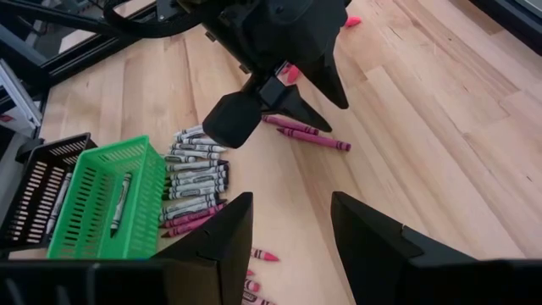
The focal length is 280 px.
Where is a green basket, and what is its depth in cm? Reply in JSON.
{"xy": [81, 241], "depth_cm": 33.7}
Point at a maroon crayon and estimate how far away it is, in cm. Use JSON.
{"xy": [328, 142], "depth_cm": 31.0}
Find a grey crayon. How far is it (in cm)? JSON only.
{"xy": [185, 174], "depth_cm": 35.5}
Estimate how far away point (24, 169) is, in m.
0.401
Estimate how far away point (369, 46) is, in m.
0.362
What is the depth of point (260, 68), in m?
0.227
